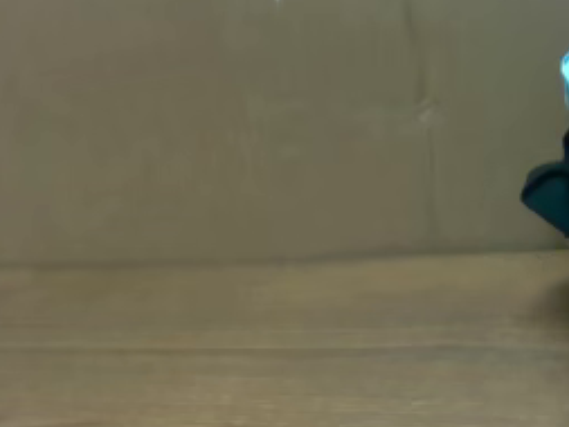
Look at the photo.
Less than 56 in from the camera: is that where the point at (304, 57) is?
Yes.
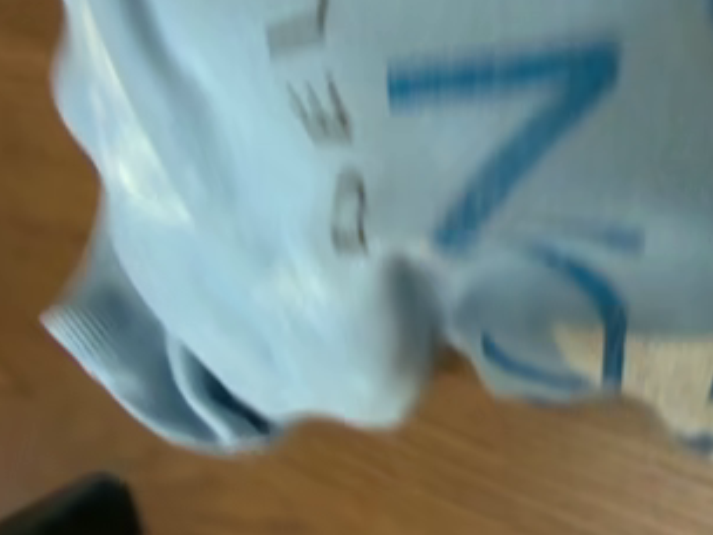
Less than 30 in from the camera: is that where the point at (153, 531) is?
Yes.
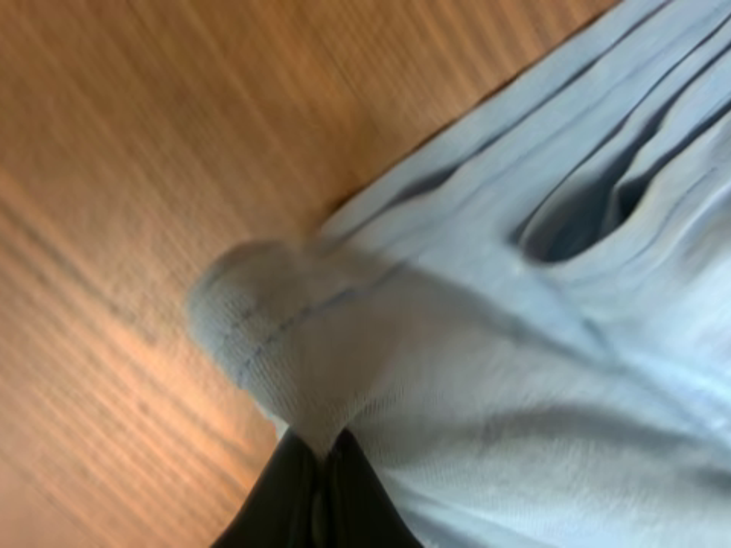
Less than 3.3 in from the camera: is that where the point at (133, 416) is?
No.
